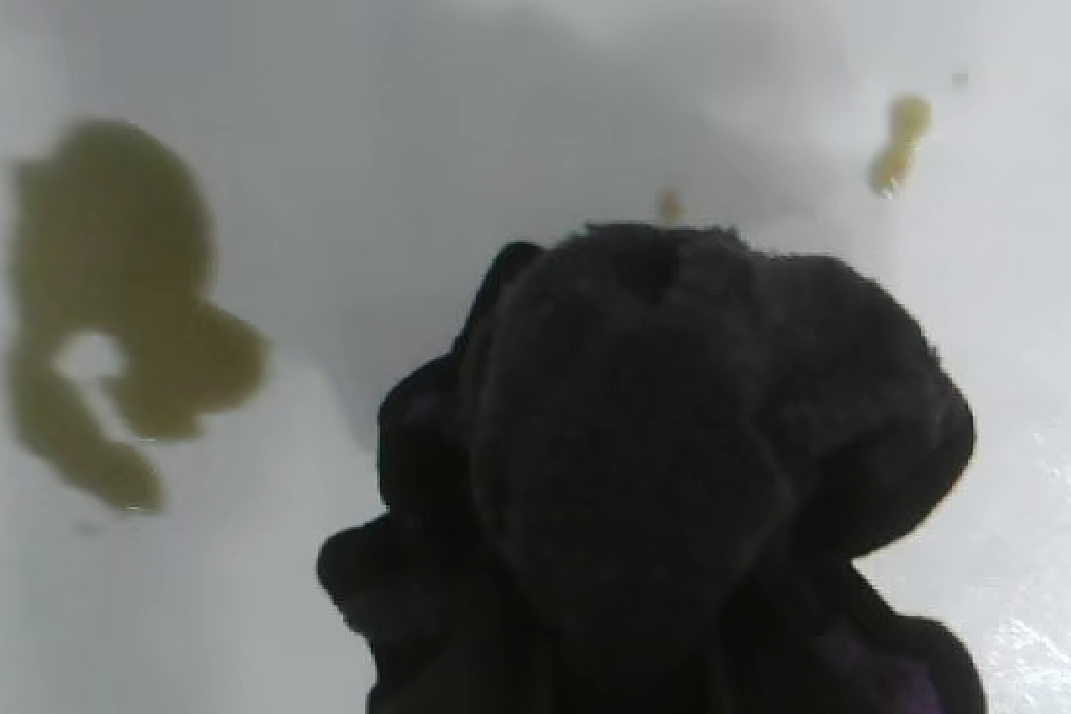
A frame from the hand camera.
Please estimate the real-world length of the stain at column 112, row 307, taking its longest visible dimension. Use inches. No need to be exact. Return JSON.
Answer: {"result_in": 3}
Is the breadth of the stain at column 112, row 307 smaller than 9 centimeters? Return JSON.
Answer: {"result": true}
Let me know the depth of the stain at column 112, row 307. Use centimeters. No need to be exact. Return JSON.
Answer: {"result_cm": 20}
